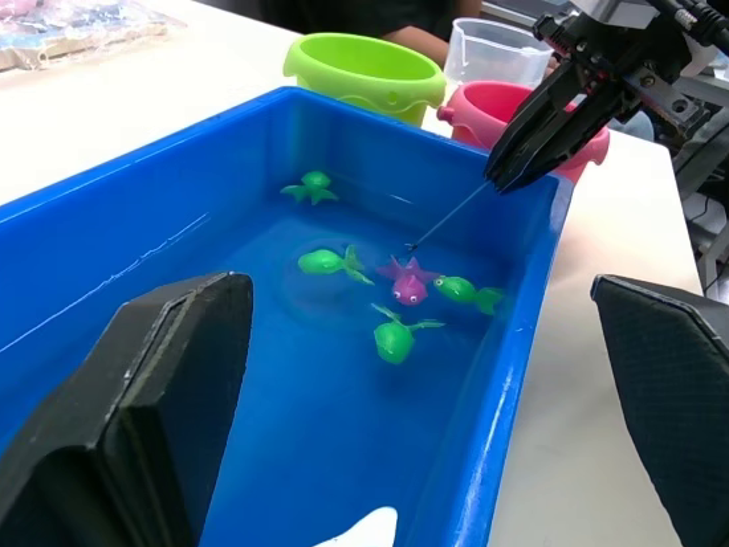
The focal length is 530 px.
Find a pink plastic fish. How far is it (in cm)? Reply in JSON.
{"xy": [410, 278], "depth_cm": 29.7}
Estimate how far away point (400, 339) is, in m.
0.249
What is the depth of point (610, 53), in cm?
23.1
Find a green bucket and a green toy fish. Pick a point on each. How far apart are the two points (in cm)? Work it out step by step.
Green bucket: at (403, 89), depth ~ 33.9 cm
Green toy fish: at (314, 182), depth ~ 34.9 cm
Difference in the image plane ~ 8.3 cm
Depth difference = 34.9 - 33.9 = 1.0 cm
Straight-line distance = sqrt(difference in the image plane**2 + depth difference**2) = sqrt(8.3**2 + 1.0**2) = 8.4 cm
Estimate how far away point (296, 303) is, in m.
0.274
